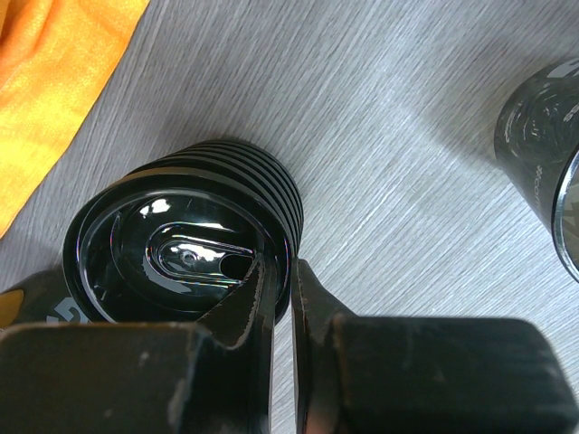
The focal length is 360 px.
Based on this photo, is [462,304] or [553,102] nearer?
[553,102]

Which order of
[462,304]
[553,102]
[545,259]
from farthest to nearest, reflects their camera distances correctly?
[462,304] → [545,259] → [553,102]

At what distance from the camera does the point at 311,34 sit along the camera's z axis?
18.0 cm

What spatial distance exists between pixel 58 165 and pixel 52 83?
56mm

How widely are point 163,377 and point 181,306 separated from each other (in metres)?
0.139

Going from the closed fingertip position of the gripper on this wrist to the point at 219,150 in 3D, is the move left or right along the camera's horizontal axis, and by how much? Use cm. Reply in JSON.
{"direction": "left", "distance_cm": 3.2}

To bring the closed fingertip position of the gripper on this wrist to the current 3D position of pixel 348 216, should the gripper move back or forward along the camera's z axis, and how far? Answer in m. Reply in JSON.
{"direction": "forward", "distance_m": 0.073}

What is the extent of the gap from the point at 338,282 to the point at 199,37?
173 millimetres

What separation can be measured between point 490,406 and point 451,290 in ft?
0.750

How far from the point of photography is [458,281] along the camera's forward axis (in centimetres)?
23.3

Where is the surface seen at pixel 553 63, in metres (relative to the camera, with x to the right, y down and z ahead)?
(0.126, -0.074, 0.168)

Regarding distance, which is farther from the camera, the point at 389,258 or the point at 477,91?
the point at 389,258

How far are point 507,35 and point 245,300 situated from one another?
177 mm

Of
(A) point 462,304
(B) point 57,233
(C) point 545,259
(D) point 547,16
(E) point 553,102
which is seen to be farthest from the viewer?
(B) point 57,233

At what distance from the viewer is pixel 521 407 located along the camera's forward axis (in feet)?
0.097

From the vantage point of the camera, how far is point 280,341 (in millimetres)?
279

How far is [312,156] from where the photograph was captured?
208 mm

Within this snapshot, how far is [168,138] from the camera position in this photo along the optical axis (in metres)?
0.215

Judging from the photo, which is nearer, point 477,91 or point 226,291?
point 226,291

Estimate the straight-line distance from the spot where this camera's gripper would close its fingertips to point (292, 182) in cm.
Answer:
7.3

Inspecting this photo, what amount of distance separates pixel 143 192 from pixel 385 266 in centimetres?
16.4

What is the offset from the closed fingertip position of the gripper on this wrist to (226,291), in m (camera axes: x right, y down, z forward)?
(-0.025, 0.014, 0.010)

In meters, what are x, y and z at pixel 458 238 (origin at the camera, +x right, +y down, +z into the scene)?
(0.104, 0.012, 0.219)

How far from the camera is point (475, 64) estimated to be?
176 millimetres

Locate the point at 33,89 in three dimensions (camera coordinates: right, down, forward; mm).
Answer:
(-148, -74, 202)

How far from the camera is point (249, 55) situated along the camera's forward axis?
7.41 inches

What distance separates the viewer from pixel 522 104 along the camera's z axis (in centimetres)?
15.4
